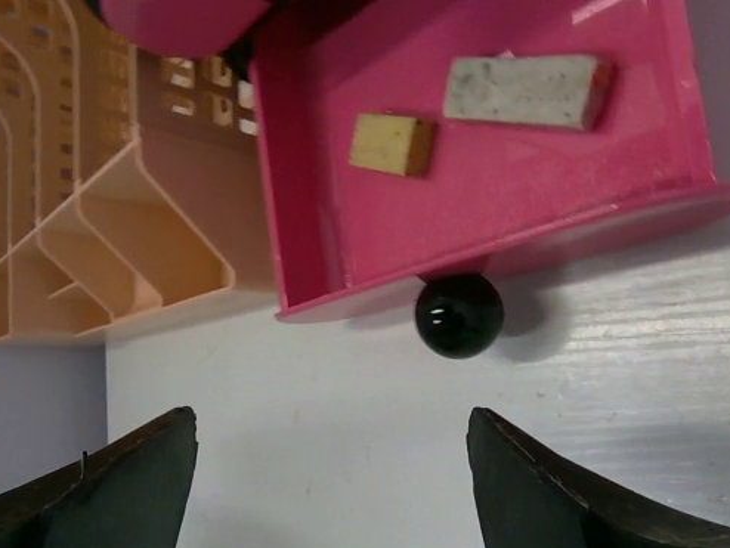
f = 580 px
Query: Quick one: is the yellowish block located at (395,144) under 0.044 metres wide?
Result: Yes.
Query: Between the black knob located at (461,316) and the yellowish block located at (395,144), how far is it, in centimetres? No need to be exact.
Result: Somewhere around 8 centimetres.
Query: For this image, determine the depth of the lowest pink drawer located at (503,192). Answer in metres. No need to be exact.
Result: 0.21 metres, roughly.
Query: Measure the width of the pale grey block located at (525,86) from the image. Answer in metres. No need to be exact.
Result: The pale grey block located at (525,86): about 0.02 metres.
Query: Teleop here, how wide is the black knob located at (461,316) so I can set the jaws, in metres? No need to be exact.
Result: Just about 0.03 metres.
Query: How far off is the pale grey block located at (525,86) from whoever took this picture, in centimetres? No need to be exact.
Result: The camera is 19 centimetres from the pale grey block located at (525,86).
